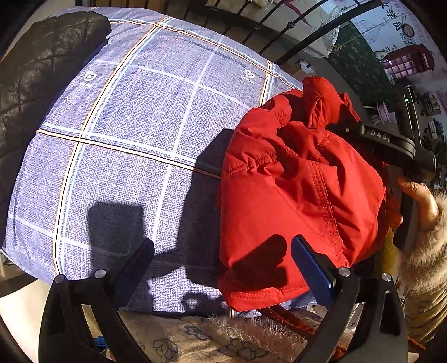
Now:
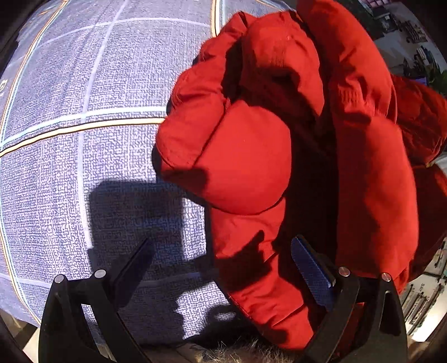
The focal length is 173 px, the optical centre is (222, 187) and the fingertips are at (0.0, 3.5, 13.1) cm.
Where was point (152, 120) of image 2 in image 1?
[216, 176]
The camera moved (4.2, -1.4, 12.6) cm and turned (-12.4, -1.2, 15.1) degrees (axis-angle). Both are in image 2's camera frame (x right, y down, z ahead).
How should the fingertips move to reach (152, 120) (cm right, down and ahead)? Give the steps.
Match in image 1: (216, 176)
Lens distortion: too large to triangulate
Depth by eye: about 13.6 cm
Right of the camera: about -6.2 cm
Down from the camera: about -6.0 cm
Offset = (right, down, depth) - fingertips = (-6.2, -6.0, 13.6) - (0.0, 3.5, 13.1) = (-6.2, -9.5, 0.5) cm
Between the fingers? no
